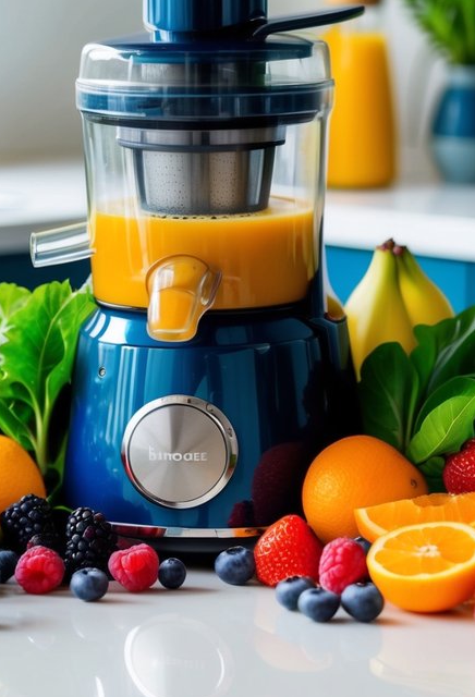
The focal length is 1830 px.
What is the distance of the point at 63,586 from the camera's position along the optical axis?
122 cm

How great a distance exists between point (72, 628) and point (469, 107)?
7.27 ft

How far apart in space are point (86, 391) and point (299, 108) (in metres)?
0.25

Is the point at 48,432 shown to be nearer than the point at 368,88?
Yes

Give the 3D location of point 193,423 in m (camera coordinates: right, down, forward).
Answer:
(-0.03, 0.05, 1.26)

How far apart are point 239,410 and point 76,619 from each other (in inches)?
7.9

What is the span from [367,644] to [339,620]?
0.05m

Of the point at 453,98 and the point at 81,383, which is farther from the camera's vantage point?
the point at 453,98

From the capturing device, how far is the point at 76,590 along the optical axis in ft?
3.87

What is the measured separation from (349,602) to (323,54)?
0.42m

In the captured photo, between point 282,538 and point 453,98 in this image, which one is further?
point 453,98

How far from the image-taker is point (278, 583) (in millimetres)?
1203

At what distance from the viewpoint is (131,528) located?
1281mm

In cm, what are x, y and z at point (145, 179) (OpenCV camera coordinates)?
(-7, -12, 129)

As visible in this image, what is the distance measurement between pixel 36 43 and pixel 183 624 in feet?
8.94

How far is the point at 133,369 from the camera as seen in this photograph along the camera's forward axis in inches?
50.1

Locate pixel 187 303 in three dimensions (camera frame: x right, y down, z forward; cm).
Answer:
(-3, -3, 126)

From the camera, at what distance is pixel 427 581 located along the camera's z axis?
1143 mm

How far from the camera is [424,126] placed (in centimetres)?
356

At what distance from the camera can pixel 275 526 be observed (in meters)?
1.23

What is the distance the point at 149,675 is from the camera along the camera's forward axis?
3.43ft
